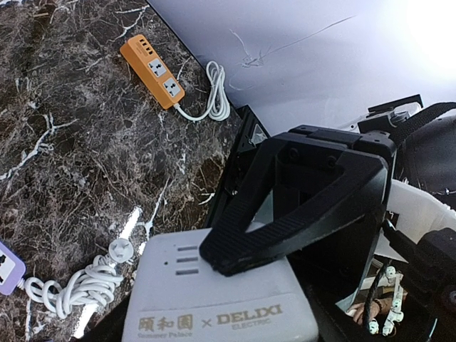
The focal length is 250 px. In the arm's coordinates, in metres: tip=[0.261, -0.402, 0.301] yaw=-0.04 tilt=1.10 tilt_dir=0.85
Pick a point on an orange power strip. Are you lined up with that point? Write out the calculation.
Orange power strip: at (138, 53)
Where the gripper would land if lowered vertically: (60, 261)
Error right in the image: about 0.050 m
Error up in the image: about 0.366 m
Image right, in the arm's axes = (cos(yaw), sin(yaw)) = (cos(-0.04), sin(-0.04)) = (0.999, -0.040)
Image up, in the arm's axes = (-sin(yaw), cos(yaw)) = (0.040, 0.999)
Move = error right * image right + error up * image up = 0.050 * (0.999, -0.040) + 0.366 * (0.040, 0.999) = (0.065, 0.364) m
Goal = tip + move = (0.261, -0.402) + (0.065, 0.364) = (0.326, -0.038) m
Length of the move = sqrt(0.065^2 + 0.364^2) = 0.370 m
Lined up (within 0.02 m)? 0.370 >= 0.02, so no
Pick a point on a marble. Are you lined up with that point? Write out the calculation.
Marble: at (92, 151)
Where the gripper would land if lowered vertically: (60, 261)
Error right in the image: about 0.026 m
Error up in the image: about 0.167 m
Image right, in the arm's axes = (cos(yaw), sin(yaw)) = (cos(-0.04), sin(-0.04)) = (0.999, -0.040)
Image up, in the arm's axes = (-sin(yaw), cos(yaw)) = (0.040, 0.999)
Move = error right * image right + error up * image up = 0.026 * (0.999, -0.040) + 0.167 * (0.040, 0.999) = (0.033, 0.166) m
Goal = tip + move = (0.261, -0.402) + (0.033, 0.166) = (0.294, -0.236) m
Length of the move = sqrt(0.033^2 + 0.166^2) = 0.169 m
Lined up (within 0.02 m)? 0.169 >= 0.02, so no
